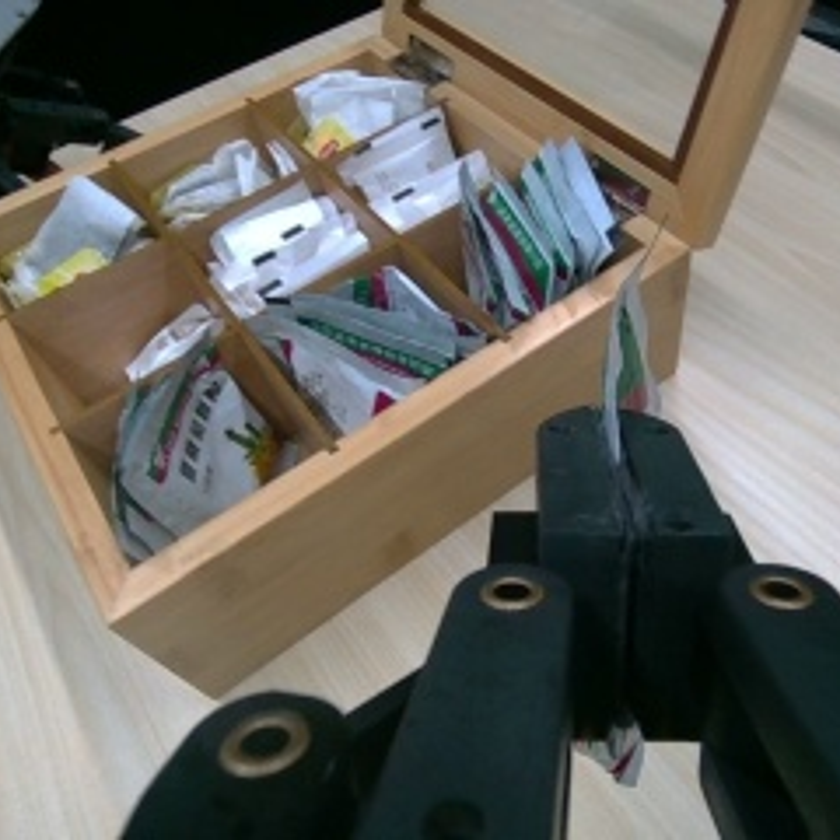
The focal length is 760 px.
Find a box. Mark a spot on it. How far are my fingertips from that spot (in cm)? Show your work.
Where the fingertips would meet: at (594, 463), depth: about 11.2 cm
Box: at (222, 600), depth: about 23.8 cm
Ahead = object depth - fingertip depth = 23.8 - 11.2 = 12.6 cm
Right of the fingertips: about -10.7 cm
Down from the fingertips: about 5.0 cm
Distance = sqrt(ahead^2 + right^2 + down^2) = sqrt(12.6^2 + (-10.7)^2 + 5.0^2) = 17.3 cm
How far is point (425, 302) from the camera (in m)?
0.275
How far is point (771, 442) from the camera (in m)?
0.320
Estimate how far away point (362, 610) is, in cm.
28.8
